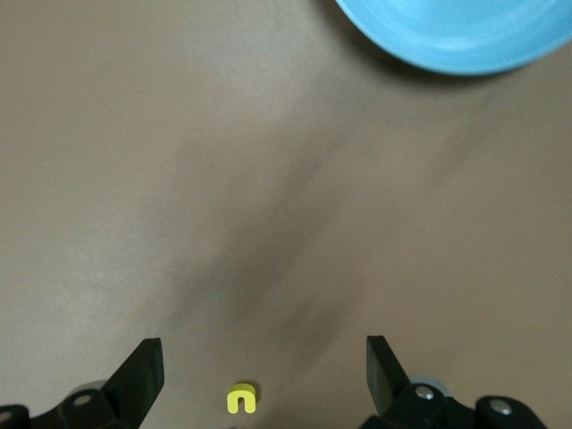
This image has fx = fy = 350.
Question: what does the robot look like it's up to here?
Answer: it seems to be getting ready to pick up the small arch-shaped piece between its fingers, though it's hard to be sure.

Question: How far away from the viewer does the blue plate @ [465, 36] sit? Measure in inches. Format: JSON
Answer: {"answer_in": 8.2}

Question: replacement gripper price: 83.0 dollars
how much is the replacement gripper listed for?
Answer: 83.0 dollars

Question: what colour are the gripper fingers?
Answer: the gripper fingers are black.

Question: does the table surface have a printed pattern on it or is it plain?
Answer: it's plain, with just some soft shadows and shiny patches across it.

